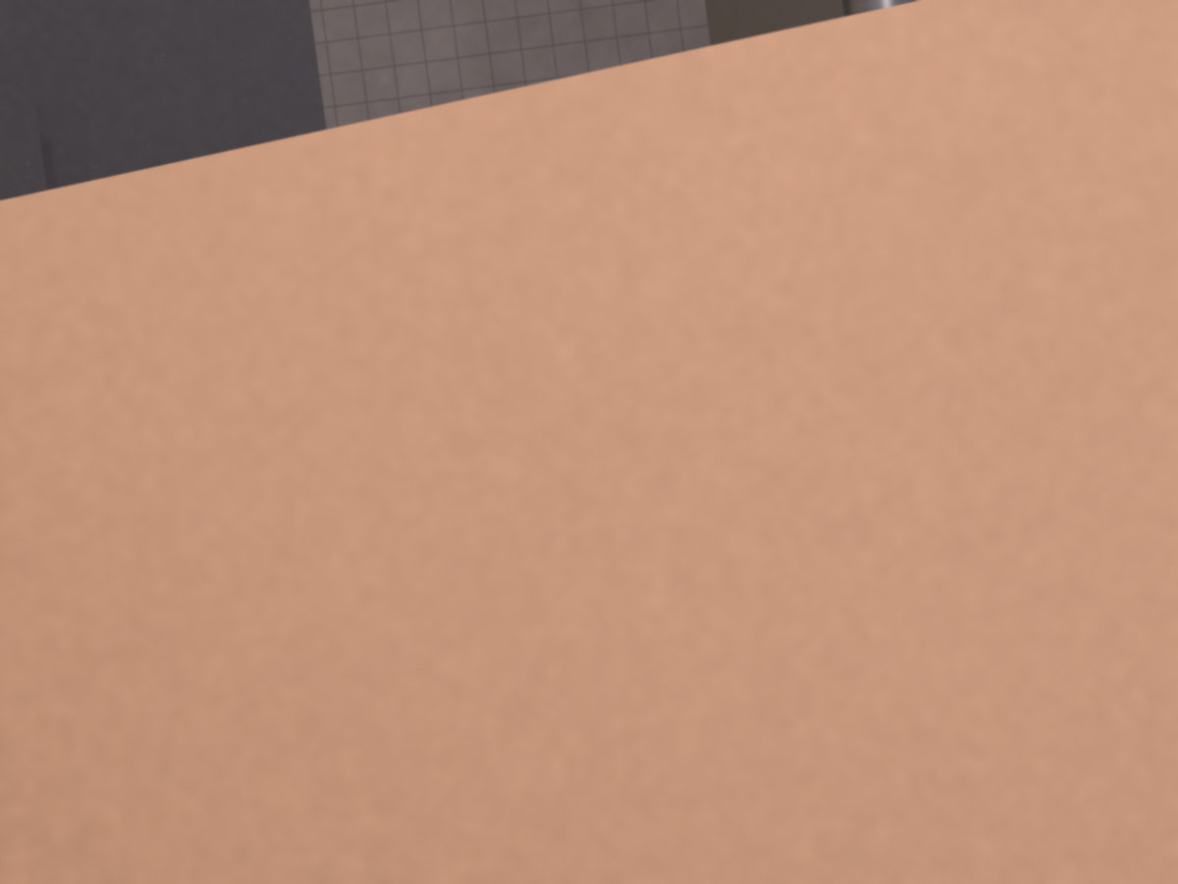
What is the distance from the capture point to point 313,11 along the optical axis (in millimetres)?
3845

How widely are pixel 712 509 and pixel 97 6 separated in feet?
3.290

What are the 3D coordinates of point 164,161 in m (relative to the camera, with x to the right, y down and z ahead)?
(-0.279, -0.184, 1.546)

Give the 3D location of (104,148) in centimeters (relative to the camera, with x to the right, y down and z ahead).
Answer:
(-31.1, -18.8, 150.7)

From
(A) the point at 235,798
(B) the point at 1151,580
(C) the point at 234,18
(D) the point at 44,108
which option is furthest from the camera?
(C) the point at 234,18

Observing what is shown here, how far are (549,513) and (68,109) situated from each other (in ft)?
3.004

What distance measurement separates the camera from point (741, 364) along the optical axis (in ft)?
1.984

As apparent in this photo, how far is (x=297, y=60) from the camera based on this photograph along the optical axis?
1648mm

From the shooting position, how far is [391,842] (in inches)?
28.48

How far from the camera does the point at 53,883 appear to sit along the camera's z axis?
85.5 cm

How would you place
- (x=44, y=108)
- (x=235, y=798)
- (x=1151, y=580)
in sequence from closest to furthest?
(x=1151, y=580) → (x=235, y=798) → (x=44, y=108)

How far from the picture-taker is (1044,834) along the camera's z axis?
22.07 inches

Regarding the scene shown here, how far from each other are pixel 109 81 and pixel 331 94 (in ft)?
7.765

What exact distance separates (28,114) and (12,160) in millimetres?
33

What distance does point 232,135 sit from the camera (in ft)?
5.232

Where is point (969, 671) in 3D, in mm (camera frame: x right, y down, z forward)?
(92, 55, 569)

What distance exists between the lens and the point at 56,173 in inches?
58.09

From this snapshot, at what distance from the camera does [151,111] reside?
1.540 metres

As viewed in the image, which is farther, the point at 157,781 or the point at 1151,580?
the point at 157,781

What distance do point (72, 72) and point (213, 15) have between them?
0.134 m

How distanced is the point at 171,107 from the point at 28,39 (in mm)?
118

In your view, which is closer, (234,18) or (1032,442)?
(1032,442)
